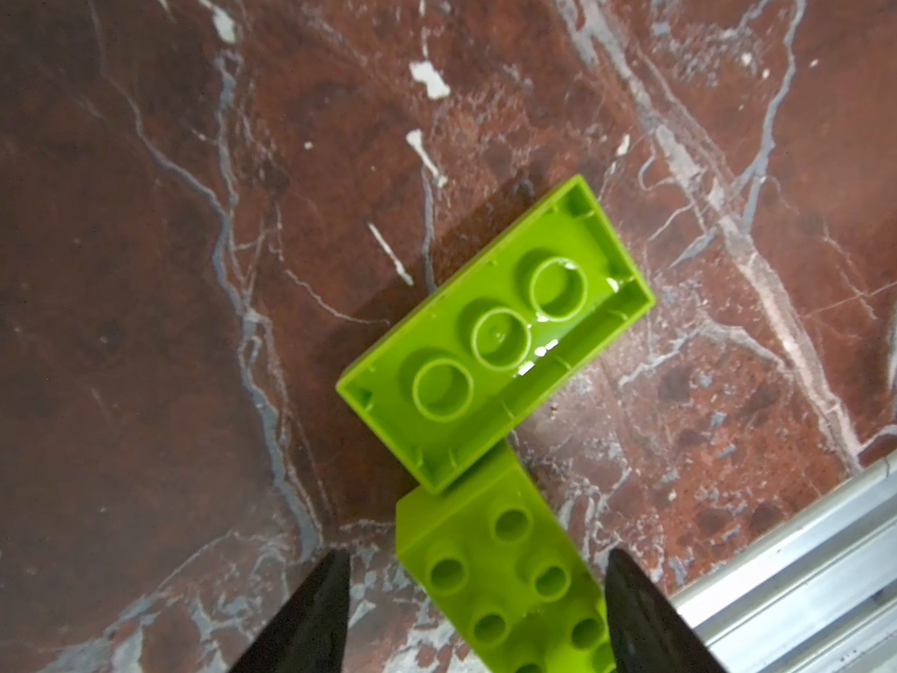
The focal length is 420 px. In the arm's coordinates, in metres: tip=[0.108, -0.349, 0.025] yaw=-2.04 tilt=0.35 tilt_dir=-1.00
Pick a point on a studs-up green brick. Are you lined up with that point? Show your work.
Studs-up green brick: pixel (504, 586)
Where the gripper would land: (471, 579)
Offset right in the picture ≈ 0.006 m
Offset up in the picture ≈ 0.001 m
Picture right, in the arm's axes = (cos(yaw), sin(yaw)) = (cos(-2.04), sin(-2.04)) = (-0.452, -0.892)
Picture up, in the arm's axes = (-sin(yaw), cos(yaw)) = (0.892, -0.452)
Move = offset right * picture right + offset up * picture up = 0.006 * (-0.452, -0.892) + 0.001 * (0.892, -0.452) = (-0.002, -0.006) m
New position = tip + move = (0.108, -0.349) + (-0.002, -0.006) = (0.106, -0.355) m
Distance to move = sqrt((-0.002)^2 + (-0.006)^2) = 0.006 m
Lined up (within 0.02 m)? 0.006 < 0.02, so yes
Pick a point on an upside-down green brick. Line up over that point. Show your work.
Upside-down green brick: pixel (498, 333)
Where the gripper would land: (471, 579)
Offset right in the picture ≈ 0.008 m
Offset up in the picture ≈ 0.051 m
Picture right, in the arm's axes = (cos(yaw), sin(yaw)) = (cos(-2.04), sin(-2.04)) = (-0.452, -0.892)
Picture up, in the arm's axes = (-sin(yaw), cos(yaw)) = (0.892, -0.452)
Move = offset right * picture right + offset up * picture up = 0.008 * (-0.452, -0.892) + 0.051 * (0.892, -0.452) = (0.042, -0.030) m
New position = tip + move = (0.108, -0.349) + (0.042, -0.030) = (0.150, -0.379) m
Distance to move = sqrt(0.042^2 + (-0.030)^2) = 0.052 m
Lined up before the move (within 0.02 m)? 0.052 >= 0.02, so no
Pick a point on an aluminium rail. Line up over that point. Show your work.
Aluminium rail: pixel (852, 547)
Where the gripper would land: (471, 579)
Offset right in the picture ≈ 0.127 m
Offset up in the picture ≈ -0.019 m, after correcting for the viewing angle (in raw pixels, the point is above the landing spot)
Picture right, in the arm's axes = (cos(yaw), sin(yaw)) = (cos(-2.04), sin(-2.04)) = (-0.452, -0.892)
Picture up, in the arm's axes = (-sin(yaw), cos(yaw)) = (0.892, -0.452)
Move = offset right * picture right + offset up * picture up = 0.127 * (-0.452, -0.892) + (-0.019) * (0.892, -0.452) = (-0.074, -0.105) m
New position = tip + move = (0.108, -0.349) + (-0.074, -0.105) = (0.034, -0.454) m
Distance to move = sqrt((-0.074)^2 + (-0.105)^2) = 0.128 m
Lined up before the move (within 0.02 m)? 0.128 >= 0.02, so no
